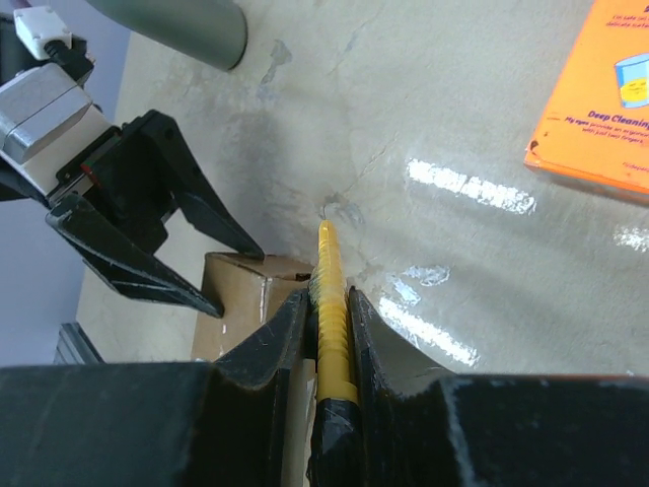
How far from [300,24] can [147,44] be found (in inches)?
12.05

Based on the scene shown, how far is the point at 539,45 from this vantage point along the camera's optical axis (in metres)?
0.22

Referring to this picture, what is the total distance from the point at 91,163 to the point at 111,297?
0.41 meters

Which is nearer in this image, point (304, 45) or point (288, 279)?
point (288, 279)

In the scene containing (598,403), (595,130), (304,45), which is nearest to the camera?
(598,403)

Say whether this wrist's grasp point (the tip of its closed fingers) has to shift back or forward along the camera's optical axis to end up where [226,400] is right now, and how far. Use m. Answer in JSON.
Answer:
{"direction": "back", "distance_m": 0.108}

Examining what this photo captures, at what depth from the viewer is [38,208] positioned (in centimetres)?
58.3

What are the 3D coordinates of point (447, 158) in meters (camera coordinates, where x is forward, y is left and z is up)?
(0.255, -0.074, 0.058)

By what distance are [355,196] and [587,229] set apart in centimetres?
15.3

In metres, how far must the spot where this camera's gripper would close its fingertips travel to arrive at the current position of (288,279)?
0.12

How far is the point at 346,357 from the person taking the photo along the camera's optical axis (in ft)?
0.34

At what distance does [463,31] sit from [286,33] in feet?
0.57

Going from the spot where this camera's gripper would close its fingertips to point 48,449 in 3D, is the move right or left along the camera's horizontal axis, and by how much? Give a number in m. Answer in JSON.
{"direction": "left", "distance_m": 0.020}

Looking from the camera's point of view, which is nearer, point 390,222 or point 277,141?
point 390,222

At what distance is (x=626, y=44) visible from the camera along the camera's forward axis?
16.2cm

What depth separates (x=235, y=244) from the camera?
1.018ft

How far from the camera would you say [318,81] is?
1.082ft

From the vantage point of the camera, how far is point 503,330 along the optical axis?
0.754 ft

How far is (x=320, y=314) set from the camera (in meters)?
0.12

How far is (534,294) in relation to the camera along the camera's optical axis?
0.721ft

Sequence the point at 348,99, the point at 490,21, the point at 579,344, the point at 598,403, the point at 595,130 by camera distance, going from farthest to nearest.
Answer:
the point at 348,99
the point at 490,21
the point at 579,344
the point at 595,130
the point at 598,403

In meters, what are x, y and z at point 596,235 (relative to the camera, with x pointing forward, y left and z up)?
(0.202, -0.135, 0.007)

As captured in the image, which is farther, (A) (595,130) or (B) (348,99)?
(B) (348,99)

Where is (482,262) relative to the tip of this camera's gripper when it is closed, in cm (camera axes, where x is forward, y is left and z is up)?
(9.0, -9.1, 1.0)

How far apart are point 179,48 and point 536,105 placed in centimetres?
31.3

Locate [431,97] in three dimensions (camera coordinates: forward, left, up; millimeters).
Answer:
(264, -66, 101)

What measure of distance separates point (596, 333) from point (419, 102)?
0.574ft
